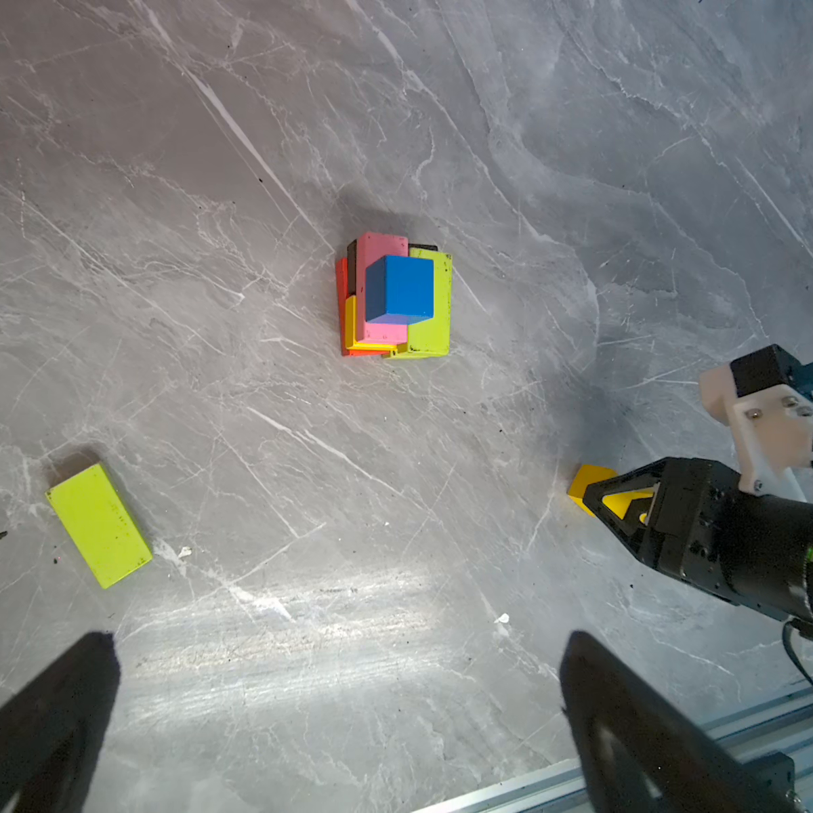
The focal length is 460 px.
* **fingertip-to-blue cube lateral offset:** right 3.5 centimetres
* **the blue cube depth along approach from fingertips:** 17.9 centimetres
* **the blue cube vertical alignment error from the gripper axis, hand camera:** up 2.4 centimetres
